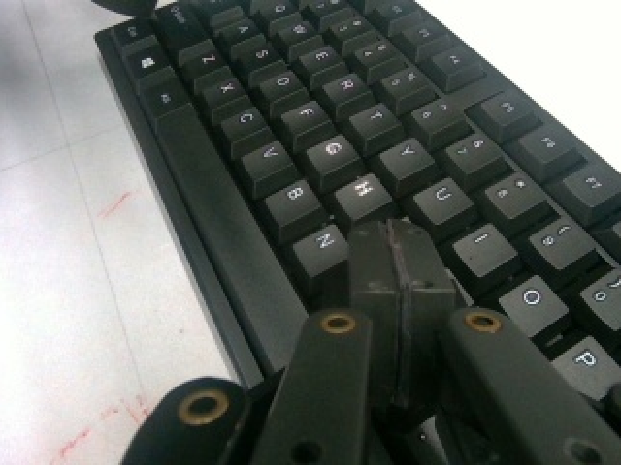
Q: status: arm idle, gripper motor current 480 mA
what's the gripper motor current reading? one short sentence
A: The gripper motor current is 480 mA.
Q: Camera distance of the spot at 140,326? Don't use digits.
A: one hundred thirty-five millimetres
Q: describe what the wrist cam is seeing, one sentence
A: A dark gripper is positioned over a black keyboard sitting on a light surface with a few red marks on it.
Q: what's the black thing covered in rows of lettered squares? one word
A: Keyboard
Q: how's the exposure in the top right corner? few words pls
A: Overexposed, washed out to white.
